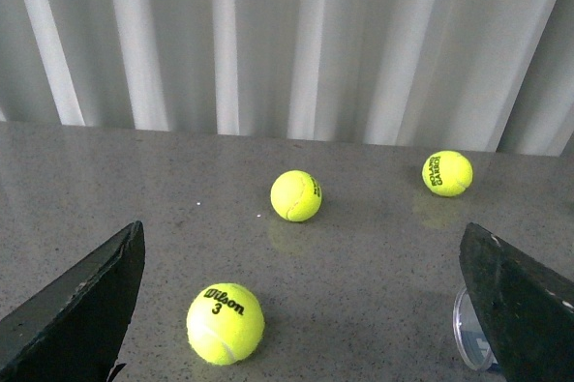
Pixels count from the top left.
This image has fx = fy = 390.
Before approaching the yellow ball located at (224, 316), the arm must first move 42 mm left and 211 mm down.
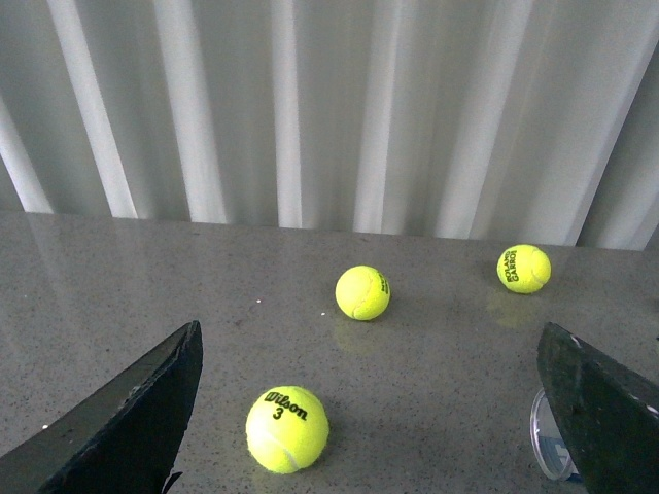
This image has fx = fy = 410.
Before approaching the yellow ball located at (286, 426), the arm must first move 42 mm left and 212 mm down.
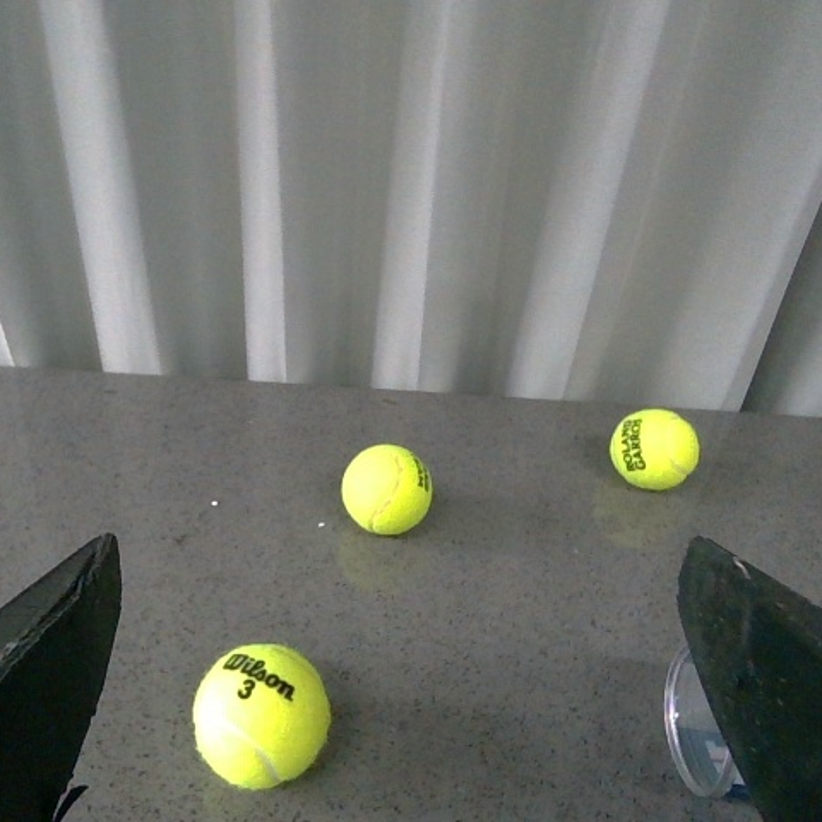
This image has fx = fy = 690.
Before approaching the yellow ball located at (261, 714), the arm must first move 42 mm left and 214 mm down.
